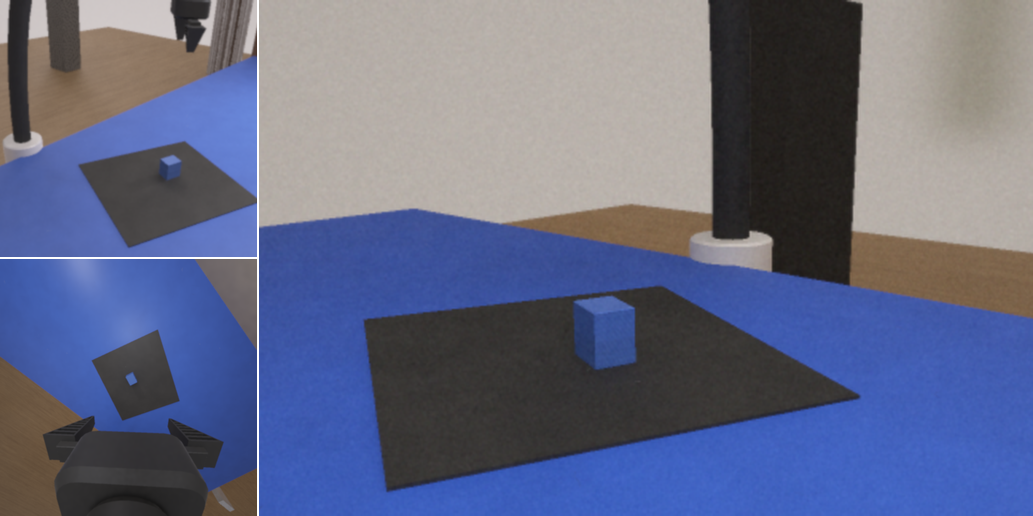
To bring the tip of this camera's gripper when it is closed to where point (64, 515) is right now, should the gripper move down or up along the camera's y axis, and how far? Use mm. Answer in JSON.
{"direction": "down", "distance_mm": 22}

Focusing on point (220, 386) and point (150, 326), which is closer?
point (150, 326)

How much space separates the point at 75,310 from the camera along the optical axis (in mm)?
331

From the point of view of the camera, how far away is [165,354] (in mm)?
362

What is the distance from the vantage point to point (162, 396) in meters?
0.41

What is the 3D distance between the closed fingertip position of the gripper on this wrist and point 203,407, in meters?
0.43

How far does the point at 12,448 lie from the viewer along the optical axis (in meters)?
1.59

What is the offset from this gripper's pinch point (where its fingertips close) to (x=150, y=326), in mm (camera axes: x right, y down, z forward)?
(70, -245, 211)

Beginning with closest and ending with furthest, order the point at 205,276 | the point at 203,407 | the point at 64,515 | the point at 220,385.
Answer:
the point at 64,515 < the point at 205,276 < the point at 220,385 < the point at 203,407

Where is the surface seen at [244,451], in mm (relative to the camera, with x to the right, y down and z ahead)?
(550, 304, 478)

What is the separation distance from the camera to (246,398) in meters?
0.40

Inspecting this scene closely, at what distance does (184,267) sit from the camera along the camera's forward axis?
0.949 ft

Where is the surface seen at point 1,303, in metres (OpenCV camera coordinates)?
(-0.421, -0.280, 0.334)

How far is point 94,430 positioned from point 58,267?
1500 millimetres

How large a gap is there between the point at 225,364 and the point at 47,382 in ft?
2.26

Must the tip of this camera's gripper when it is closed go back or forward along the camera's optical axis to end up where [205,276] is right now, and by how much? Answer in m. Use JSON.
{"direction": "forward", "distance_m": 0.166}

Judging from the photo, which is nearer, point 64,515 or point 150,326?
point 64,515

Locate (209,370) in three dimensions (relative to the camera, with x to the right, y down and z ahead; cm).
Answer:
(30.1, -6.4, 37.2)

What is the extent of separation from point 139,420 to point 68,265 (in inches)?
22.57

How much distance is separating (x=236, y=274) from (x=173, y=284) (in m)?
0.27

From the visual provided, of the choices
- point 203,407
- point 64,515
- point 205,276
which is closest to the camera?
point 64,515

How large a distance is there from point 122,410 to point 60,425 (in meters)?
1.42

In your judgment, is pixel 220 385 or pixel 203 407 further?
pixel 203 407

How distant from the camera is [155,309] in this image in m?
0.32

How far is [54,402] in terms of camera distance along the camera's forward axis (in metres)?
1.31

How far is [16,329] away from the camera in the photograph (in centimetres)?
35.7

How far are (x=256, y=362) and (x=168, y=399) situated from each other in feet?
1.07
